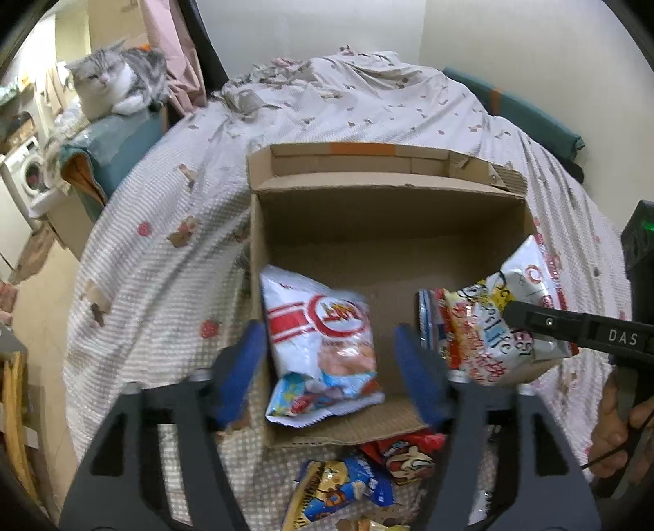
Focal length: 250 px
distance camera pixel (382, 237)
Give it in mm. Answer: 281 millimeters
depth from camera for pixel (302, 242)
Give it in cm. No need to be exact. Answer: 27 centimeters
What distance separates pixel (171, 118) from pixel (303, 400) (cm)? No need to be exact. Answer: 85 centimeters
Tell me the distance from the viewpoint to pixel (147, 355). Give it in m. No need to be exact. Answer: 0.21 meters
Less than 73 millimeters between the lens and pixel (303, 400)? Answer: no
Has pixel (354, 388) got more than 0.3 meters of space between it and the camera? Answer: no
